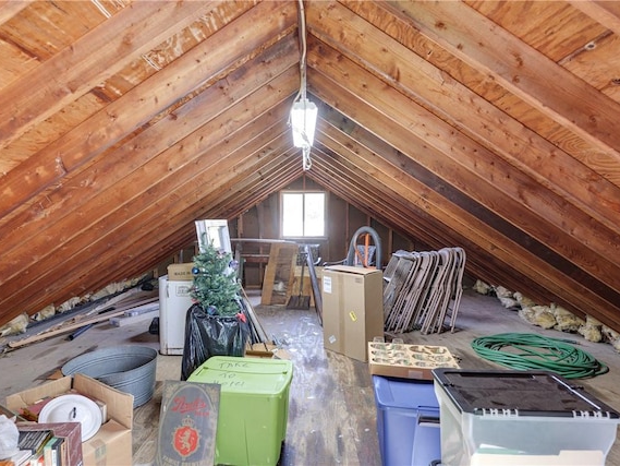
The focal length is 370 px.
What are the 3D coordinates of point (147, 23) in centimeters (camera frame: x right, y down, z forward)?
(-65, -83, 144)

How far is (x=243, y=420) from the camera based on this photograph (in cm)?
190

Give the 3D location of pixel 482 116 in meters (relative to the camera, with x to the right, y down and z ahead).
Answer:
(0.91, -0.62, 1.98)

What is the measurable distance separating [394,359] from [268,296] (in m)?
3.95

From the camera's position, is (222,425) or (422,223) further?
(422,223)

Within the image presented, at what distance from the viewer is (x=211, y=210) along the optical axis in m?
5.44

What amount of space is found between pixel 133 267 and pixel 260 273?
9.08 feet

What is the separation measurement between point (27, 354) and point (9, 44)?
356cm

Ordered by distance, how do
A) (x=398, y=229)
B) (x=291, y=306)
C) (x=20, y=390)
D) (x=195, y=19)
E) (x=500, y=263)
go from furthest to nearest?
(x=398, y=229)
(x=291, y=306)
(x=500, y=263)
(x=20, y=390)
(x=195, y=19)

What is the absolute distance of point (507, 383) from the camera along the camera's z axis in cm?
154

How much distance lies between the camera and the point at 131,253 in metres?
4.62

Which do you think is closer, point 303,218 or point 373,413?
point 373,413

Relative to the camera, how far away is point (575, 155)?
184cm

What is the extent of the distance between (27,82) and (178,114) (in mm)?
1128

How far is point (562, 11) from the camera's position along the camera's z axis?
1.20 m

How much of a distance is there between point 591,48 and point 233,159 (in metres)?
2.96

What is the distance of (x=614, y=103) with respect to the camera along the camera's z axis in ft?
4.64

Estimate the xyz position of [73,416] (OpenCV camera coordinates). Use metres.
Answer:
(-1.19, 0.92, 1.82)

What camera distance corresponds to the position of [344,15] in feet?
6.29

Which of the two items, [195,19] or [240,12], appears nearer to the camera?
[195,19]

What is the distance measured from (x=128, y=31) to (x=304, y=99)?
1.06m

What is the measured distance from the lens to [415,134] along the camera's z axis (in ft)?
8.52

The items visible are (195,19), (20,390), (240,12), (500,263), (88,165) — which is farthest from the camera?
(500,263)
